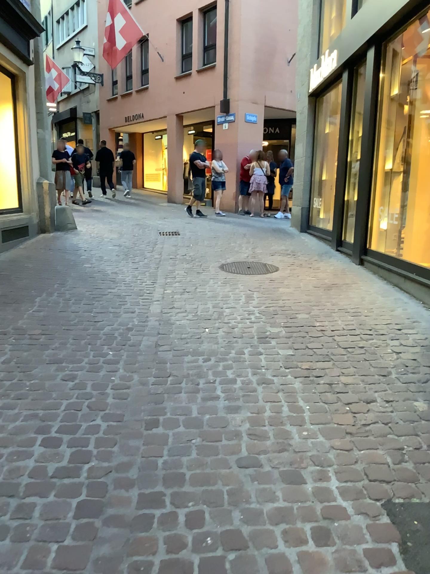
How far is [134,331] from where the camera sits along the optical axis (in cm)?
351

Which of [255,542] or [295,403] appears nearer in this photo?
[255,542]

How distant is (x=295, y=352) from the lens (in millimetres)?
3176

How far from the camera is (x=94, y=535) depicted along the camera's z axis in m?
1.61

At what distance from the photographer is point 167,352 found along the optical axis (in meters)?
3.17

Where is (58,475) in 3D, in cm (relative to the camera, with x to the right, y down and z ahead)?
(-62, 77, 190)

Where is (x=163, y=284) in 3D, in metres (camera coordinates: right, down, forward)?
(-0.51, 0.04, 4.81)

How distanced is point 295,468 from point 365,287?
10.1 ft

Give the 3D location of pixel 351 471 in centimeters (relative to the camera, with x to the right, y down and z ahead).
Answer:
(56, 78, 195)

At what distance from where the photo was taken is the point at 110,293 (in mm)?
4449

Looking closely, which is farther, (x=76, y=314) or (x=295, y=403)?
(x=76, y=314)

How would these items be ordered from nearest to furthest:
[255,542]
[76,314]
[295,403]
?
[255,542] < [295,403] < [76,314]

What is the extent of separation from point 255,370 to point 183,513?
1297 mm

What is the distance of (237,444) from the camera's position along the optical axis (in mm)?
2135

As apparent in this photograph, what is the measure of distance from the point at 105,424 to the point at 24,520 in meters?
0.65

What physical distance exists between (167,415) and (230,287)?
245 centimetres

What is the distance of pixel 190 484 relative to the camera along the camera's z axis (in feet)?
6.10

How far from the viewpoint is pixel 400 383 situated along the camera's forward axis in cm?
272

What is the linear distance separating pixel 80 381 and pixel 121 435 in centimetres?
62

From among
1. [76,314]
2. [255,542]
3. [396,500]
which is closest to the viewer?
[255,542]

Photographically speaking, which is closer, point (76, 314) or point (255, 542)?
point (255, 542)

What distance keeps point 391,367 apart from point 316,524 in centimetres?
150

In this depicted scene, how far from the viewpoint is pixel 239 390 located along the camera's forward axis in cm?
266
